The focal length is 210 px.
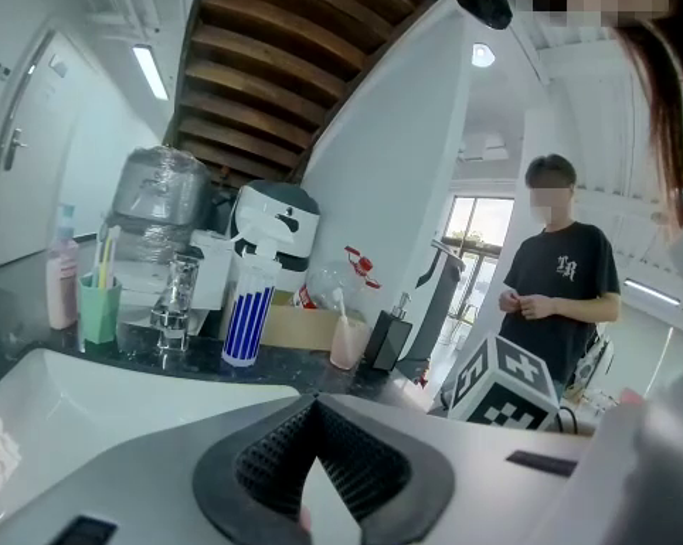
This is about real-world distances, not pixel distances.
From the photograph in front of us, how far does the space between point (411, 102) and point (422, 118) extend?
0.208 m

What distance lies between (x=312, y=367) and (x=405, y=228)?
0.734 m

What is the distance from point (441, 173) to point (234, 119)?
67.90 inches

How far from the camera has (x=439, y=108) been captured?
0.875 m

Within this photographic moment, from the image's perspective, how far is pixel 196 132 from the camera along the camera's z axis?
1535 mm

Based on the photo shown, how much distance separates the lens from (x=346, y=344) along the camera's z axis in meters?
0.437

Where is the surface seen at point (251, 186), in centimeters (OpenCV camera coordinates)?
(-54.7, -54.9, 121.6)

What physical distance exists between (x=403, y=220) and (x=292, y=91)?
4.958 feet

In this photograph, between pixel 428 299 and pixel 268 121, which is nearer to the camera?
pixel 428 299

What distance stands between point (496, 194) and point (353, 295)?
6.527 meters

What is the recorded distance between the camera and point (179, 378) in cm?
24.3

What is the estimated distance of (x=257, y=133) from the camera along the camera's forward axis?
1731 mm

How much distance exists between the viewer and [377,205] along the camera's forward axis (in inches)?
44.24

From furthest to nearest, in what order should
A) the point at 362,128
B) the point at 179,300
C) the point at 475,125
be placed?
the point at 475,125
the point at 362,128
the point at 179,300

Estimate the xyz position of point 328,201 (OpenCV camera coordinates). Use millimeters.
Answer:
(-98, -557, 1642)

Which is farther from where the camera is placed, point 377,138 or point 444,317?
point 444,317

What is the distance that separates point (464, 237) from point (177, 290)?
7918 millimetres

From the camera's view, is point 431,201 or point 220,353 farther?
point 431,201

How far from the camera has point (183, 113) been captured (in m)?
1.388

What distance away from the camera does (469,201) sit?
6793mm

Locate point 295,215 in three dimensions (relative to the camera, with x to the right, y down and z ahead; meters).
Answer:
(-0.281, -0.357, 1.293)

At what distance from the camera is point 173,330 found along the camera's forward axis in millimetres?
269

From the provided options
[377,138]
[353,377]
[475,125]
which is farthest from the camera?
[475,125]
